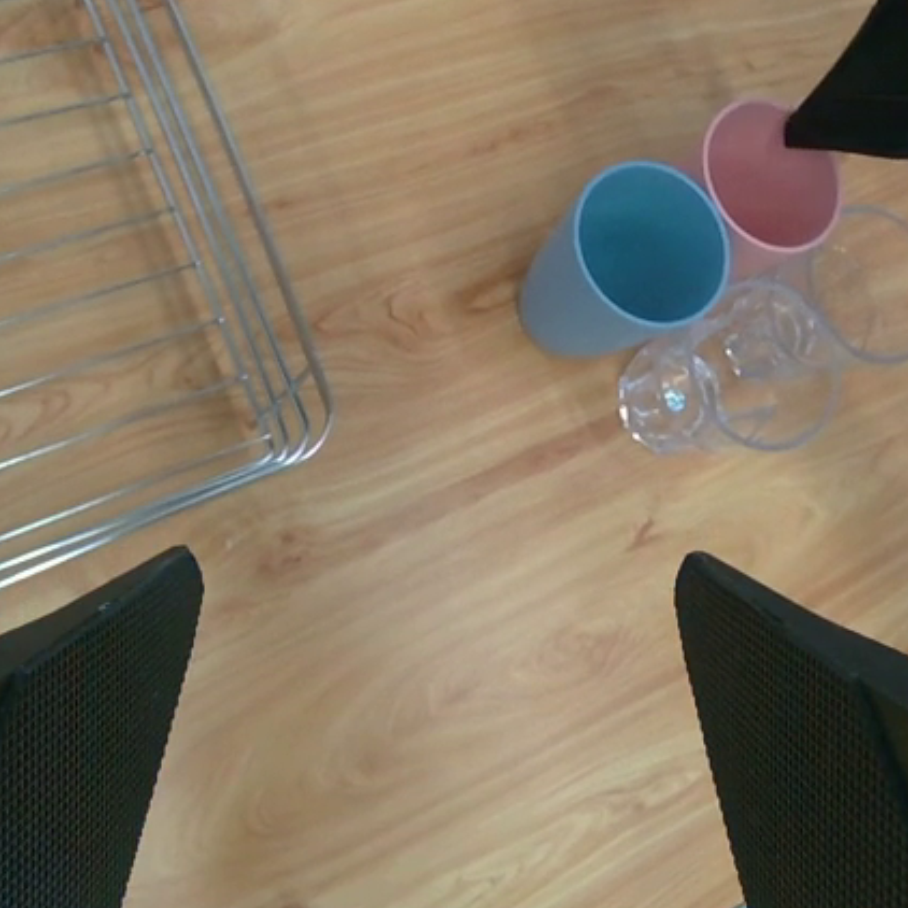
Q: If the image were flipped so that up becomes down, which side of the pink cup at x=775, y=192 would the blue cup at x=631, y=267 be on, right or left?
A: left
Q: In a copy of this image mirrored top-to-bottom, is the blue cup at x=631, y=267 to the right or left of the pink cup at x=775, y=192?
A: left
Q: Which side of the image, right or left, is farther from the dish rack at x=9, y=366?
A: right
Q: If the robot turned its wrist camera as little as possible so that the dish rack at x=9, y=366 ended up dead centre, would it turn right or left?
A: left
